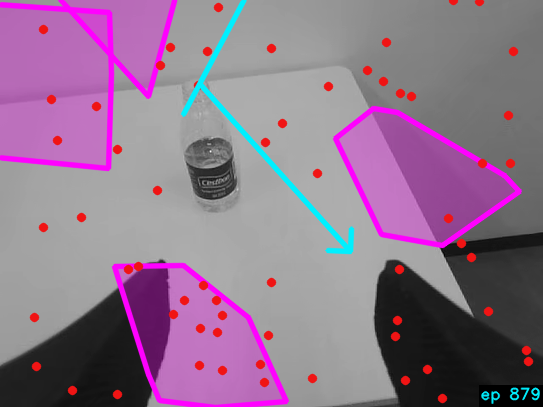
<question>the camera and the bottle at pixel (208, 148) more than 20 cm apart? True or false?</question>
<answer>true</answer>
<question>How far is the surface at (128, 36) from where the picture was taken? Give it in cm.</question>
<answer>69.4 cm</answer>
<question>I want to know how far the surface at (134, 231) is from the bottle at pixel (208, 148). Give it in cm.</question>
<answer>14.6 cm</answer>
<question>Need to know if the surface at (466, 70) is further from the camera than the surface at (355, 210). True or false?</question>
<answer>true</answer>
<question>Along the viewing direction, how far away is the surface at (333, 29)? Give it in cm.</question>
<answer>72.5 cm</answer>
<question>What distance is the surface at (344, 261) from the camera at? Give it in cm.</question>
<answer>46.6 cm</answer>
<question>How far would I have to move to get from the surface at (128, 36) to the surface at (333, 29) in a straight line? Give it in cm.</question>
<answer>34.5 cm</answer>
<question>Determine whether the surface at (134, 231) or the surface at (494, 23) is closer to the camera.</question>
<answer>the surface at (134, 231)</answer>
